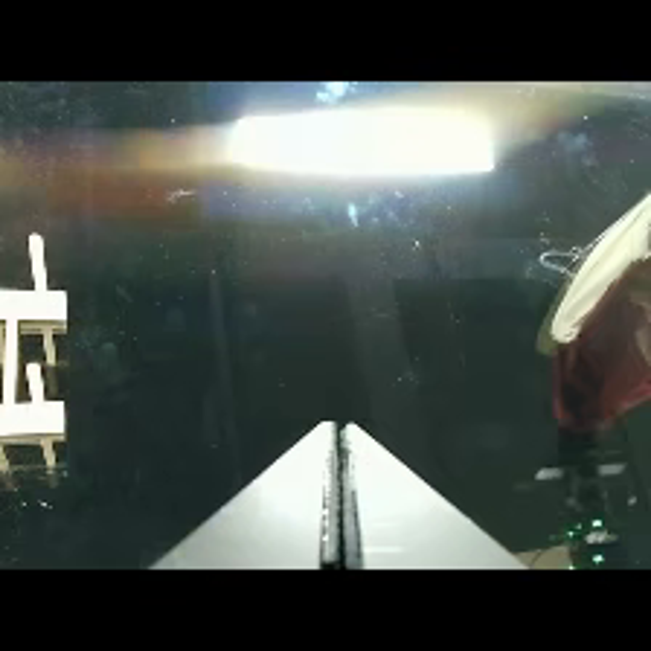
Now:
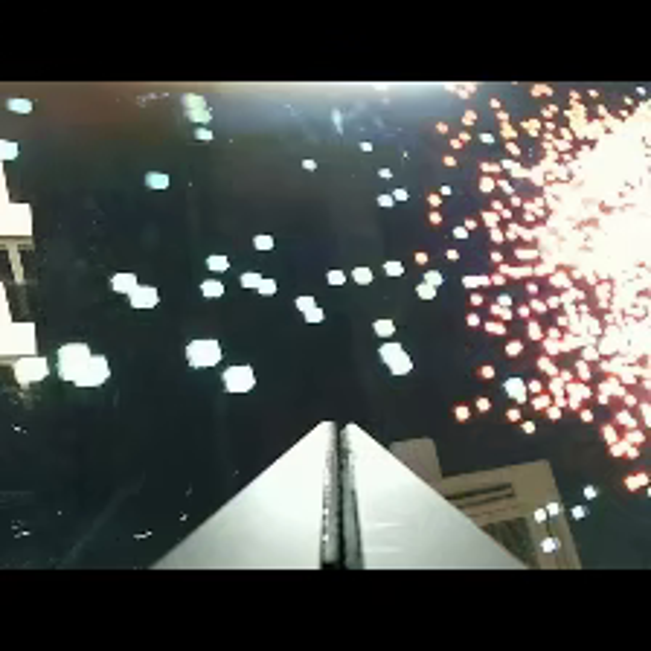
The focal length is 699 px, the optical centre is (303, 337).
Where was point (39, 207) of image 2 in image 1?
[73, 294]
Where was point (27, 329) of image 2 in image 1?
[57, 408]
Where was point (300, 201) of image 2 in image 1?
[317, 288]
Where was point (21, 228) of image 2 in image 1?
[57, 313]
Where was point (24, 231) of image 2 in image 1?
[59, 315]
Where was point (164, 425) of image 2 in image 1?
[183, 502]
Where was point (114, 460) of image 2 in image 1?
[134, 536]
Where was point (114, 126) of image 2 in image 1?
[145, 219]
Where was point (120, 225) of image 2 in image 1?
[147, 310]
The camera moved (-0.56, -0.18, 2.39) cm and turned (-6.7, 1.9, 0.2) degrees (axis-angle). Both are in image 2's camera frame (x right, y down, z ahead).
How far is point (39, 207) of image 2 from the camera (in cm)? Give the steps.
In image 1: (73, 294)
Lens distortion: small
Corrected for the turn = (73, 294) rotated by (6.7, -1.9, -0.2) degrees = (43, 211)
Disparity in x = 43 − 39 = 4 px, too small to triangulate
Estimated depth ≈ 54.3 cm
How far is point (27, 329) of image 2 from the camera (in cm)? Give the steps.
In image 1: (57, 408)
Lens distortion: small
Corrected for the turn = (57, 408) rotated by (6.7, -1.9, -0.2) degrees = (32, 327)
Disparity in x = 32 − 27 = 5 px, too small to triangulate
Estimated depth ≈ 50.3 cm
